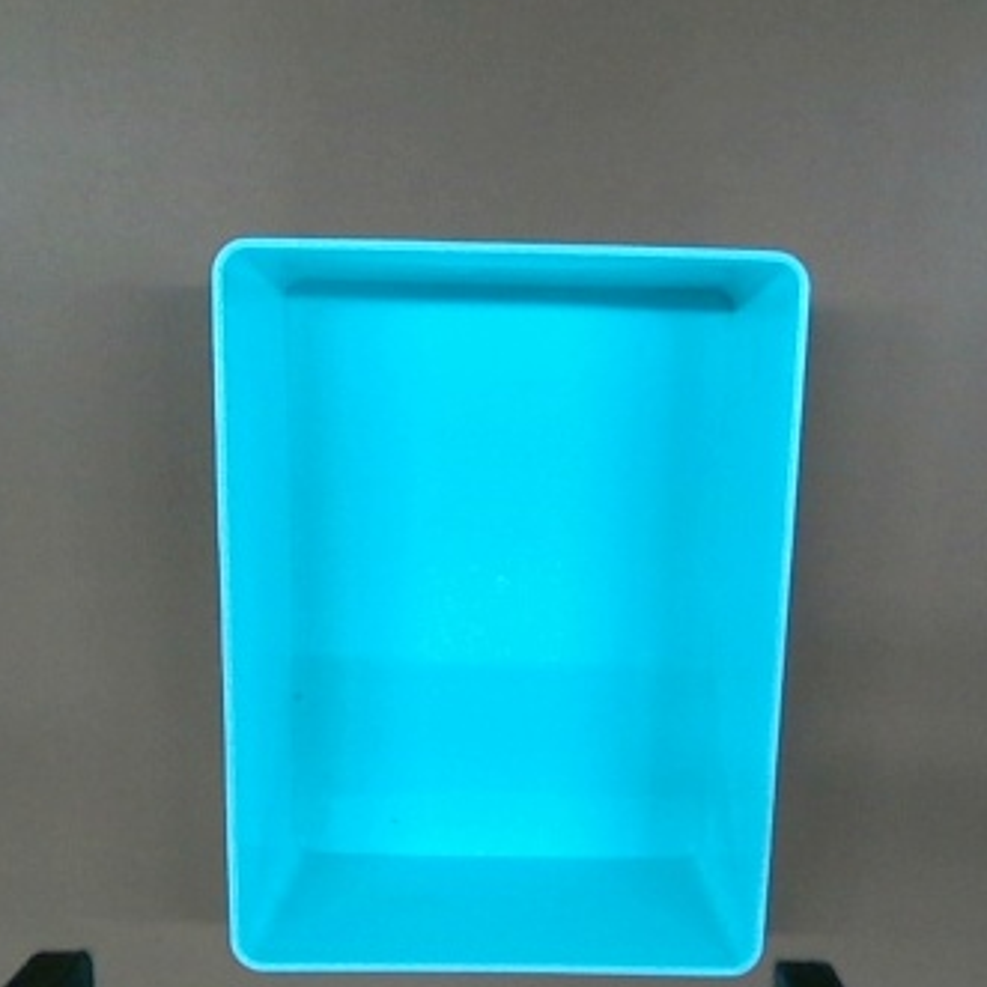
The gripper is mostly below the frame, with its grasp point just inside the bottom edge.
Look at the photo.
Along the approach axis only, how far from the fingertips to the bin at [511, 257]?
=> Roughly 13.3 inches ahead of the tips.
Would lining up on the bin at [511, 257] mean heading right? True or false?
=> True.
